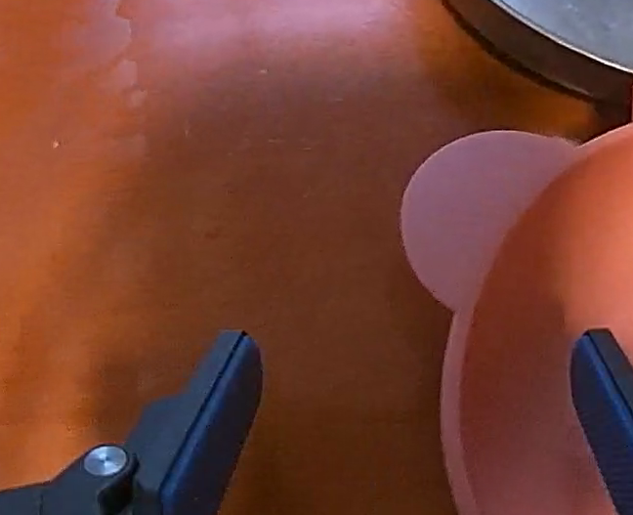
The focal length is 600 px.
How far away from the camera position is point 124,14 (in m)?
0.182

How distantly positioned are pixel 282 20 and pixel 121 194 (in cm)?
7.3

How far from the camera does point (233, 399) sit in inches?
4.16

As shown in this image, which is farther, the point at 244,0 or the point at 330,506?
the point at 244,0

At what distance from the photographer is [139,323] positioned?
0.148m

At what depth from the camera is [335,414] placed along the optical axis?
13.8cm

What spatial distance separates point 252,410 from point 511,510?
5.5cm

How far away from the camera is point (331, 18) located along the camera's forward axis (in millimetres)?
177

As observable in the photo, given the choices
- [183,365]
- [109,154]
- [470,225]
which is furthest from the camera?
[109,154]

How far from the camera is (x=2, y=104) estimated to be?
0.173 metres

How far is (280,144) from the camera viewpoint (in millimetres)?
162

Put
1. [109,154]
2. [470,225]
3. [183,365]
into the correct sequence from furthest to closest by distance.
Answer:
[109,154] > [183,365] > [470,225]

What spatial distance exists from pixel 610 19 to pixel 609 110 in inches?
1.51

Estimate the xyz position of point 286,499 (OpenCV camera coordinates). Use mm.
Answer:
(-8, 56, 132)

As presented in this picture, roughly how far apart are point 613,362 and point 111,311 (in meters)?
0.117

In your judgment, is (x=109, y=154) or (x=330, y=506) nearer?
(x=330, y=506)

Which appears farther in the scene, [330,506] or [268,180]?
[268,180]

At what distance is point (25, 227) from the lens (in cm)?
15.8

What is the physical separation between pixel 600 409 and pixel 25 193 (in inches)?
6.16

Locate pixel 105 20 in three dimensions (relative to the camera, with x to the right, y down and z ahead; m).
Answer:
(-0.073, -0.076, 0.182)

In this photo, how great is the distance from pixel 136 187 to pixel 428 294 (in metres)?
0.083

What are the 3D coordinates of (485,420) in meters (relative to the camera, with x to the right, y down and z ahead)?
(0.032, 0.033, 0.112)

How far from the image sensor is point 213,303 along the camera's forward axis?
14.8 centimetres
